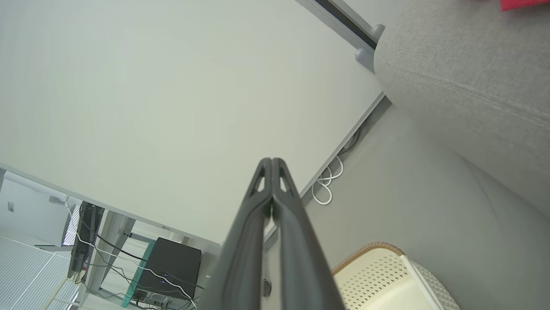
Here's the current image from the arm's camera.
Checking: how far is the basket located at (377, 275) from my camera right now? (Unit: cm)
around 46.3 cm
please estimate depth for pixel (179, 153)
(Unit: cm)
around 74.9 cm
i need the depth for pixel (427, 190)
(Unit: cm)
around 51.8 cm
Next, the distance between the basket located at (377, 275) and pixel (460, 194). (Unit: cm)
around 25.8 cm
